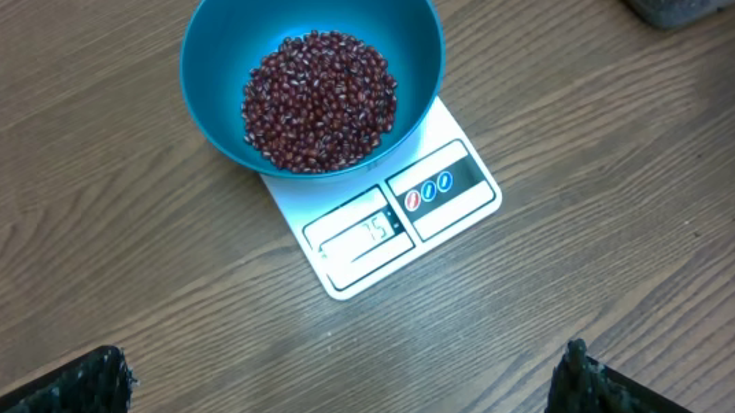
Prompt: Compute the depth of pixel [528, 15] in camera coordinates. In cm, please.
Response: about 40.3 centimetres

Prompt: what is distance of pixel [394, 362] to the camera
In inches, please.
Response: about 12.9 inches

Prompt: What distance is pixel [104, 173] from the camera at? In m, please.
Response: about 0.369 metres

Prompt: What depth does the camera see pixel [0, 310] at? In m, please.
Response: about 0.338 metres

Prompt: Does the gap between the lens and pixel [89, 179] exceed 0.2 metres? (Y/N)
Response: Y

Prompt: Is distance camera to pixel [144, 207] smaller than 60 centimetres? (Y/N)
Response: Y

